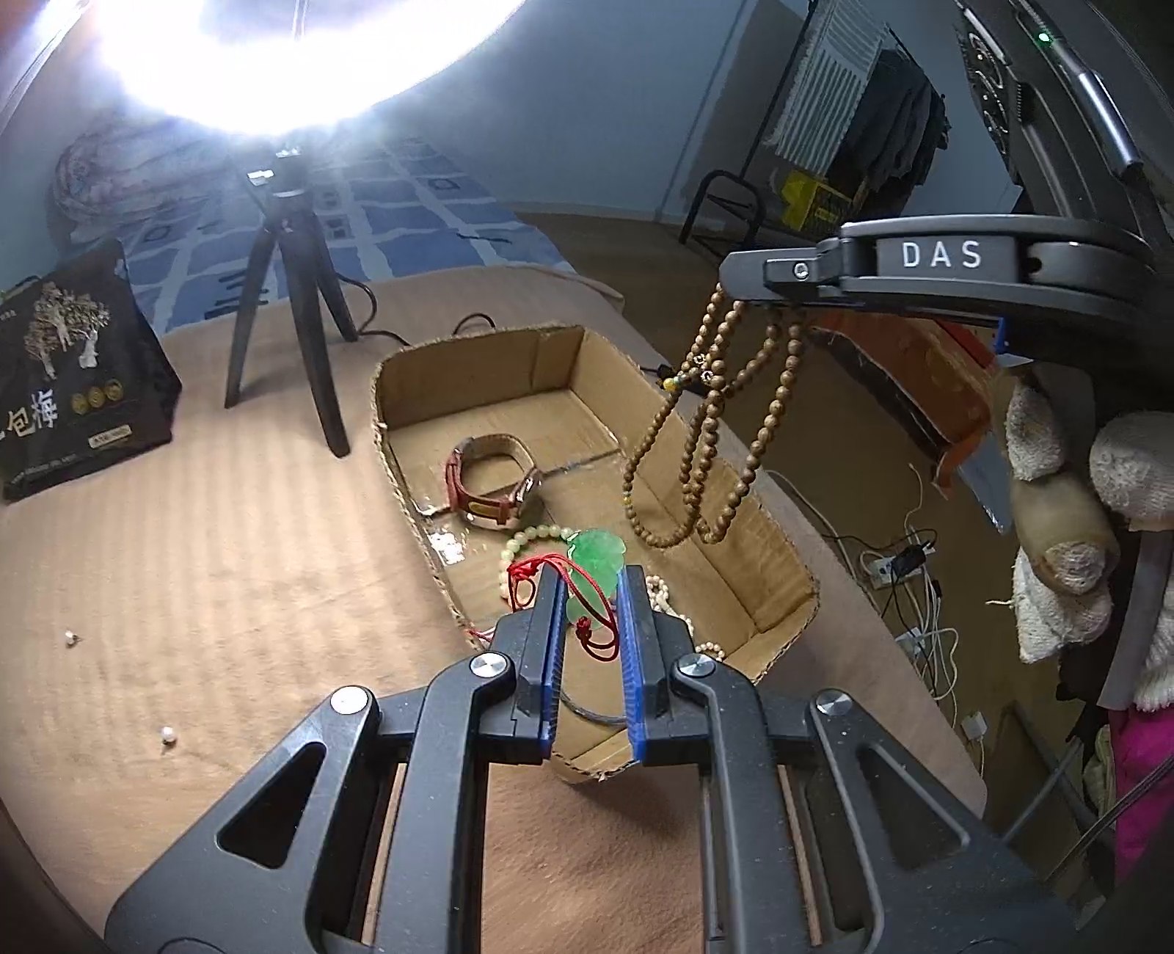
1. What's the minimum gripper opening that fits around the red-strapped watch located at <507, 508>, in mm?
57
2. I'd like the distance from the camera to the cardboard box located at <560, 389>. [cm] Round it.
37
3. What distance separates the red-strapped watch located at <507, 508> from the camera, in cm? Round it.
26
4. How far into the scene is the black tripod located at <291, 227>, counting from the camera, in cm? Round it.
20
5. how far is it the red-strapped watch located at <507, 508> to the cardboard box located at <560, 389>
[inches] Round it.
6
